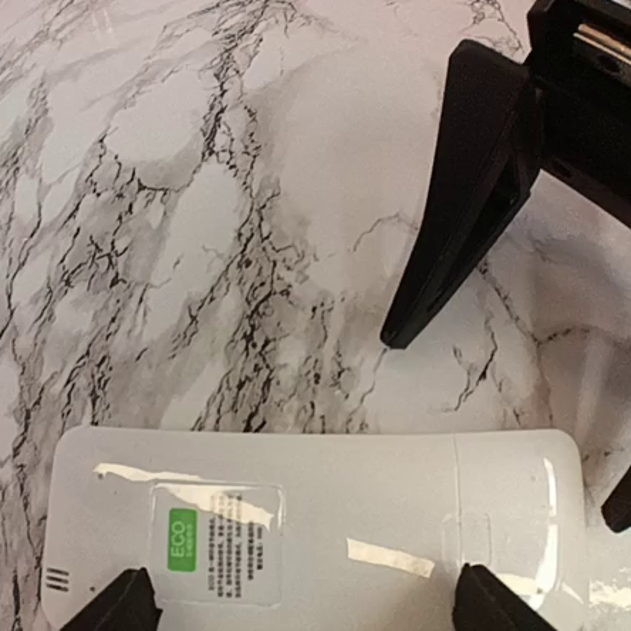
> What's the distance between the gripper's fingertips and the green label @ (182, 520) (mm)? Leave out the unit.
33
